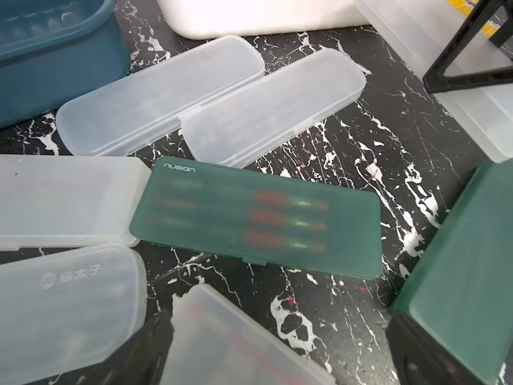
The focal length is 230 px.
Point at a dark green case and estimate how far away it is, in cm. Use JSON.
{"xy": [253, 216], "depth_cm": 19.2}
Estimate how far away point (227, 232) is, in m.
0.185
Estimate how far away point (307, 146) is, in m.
0.251
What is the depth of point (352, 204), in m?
0.199
